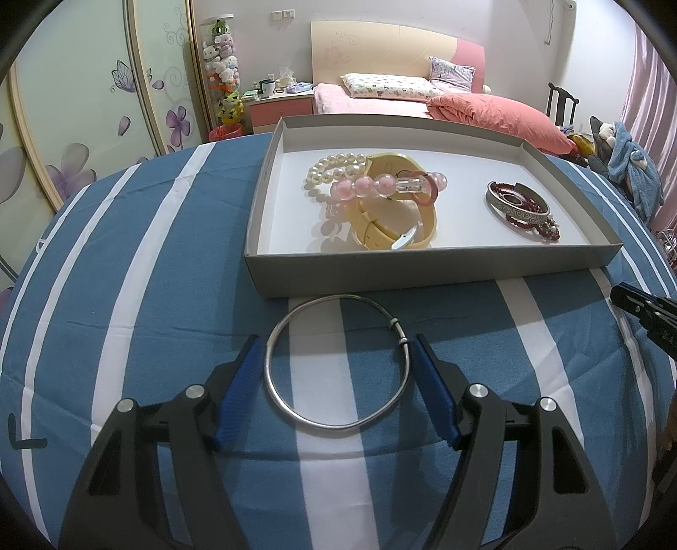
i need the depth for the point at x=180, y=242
Roughly 7 inches
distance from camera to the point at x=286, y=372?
Roughly 5 inches
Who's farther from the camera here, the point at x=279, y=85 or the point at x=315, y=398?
The point at x=279, y=85
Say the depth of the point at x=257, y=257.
Roughly 4 inches
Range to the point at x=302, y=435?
Roughly 4 inches
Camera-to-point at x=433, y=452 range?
Roughly 4 inches
